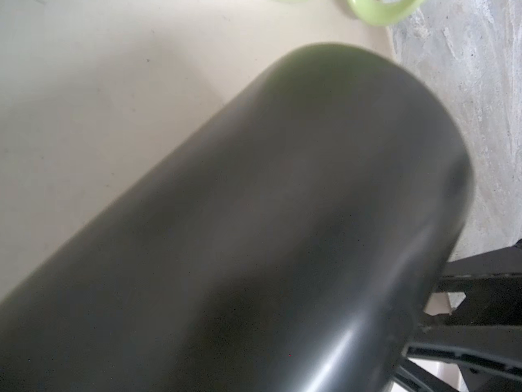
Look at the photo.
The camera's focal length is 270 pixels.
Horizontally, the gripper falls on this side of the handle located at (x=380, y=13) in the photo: left
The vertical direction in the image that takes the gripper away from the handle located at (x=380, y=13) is down.
